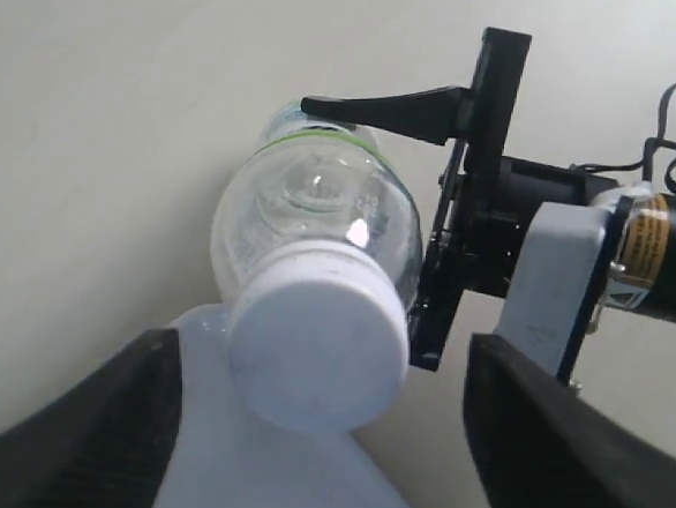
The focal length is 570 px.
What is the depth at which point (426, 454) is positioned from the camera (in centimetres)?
34.1

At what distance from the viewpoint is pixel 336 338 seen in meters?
0.115

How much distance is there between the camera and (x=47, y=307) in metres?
0.309

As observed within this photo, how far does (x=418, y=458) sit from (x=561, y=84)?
263mm

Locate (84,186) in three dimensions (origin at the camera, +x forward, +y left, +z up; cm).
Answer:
(31.9, 14.4, 3.8)

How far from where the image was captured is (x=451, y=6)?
380 mm

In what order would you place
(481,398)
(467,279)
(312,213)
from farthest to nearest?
1. (467,279)
2. (312,213)
3. (481,398)

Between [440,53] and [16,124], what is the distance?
263mm

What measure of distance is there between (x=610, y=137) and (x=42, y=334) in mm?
376

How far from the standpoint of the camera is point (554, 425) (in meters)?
0.085

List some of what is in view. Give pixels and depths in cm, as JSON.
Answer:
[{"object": "white bottle cap", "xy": [321, 352], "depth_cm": 11.6}]

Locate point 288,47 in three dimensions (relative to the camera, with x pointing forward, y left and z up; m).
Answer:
(0.353, 0.031, 0.130)

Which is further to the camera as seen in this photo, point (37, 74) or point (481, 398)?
point (37, 74)

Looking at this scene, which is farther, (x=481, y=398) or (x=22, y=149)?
(x=22, y=149)

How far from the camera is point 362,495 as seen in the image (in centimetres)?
32.8

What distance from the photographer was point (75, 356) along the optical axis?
1.013 ft

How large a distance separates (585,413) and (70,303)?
28.8cm

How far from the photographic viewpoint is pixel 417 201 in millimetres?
359
